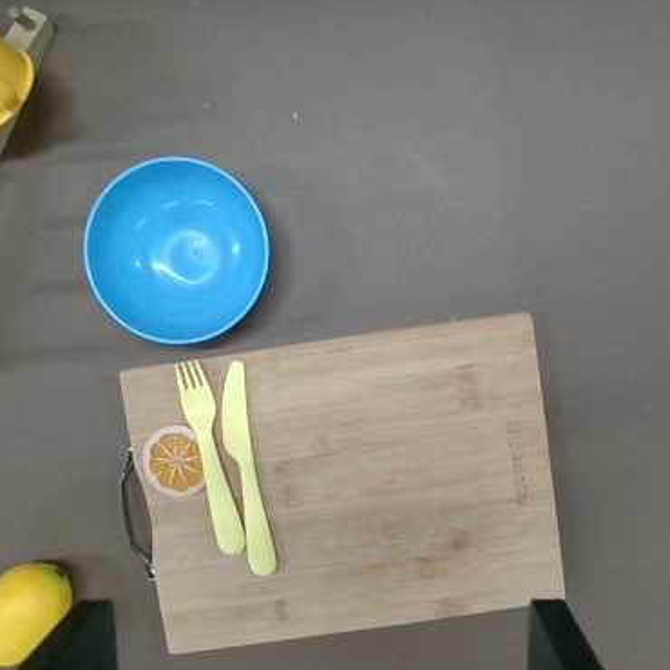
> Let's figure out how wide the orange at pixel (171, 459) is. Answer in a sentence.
A grasp on the orange at pixel (171, 459) requires a jaw opening of about 5 cm.
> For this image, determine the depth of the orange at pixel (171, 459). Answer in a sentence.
The camera is separated from the orange at pixel (171, 459) by 56 cm.
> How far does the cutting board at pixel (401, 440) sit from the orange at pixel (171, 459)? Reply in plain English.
Straight-line distance, the orange at pixel (171, 459) to the cutting board at pixel (401, 440): 18 cm.
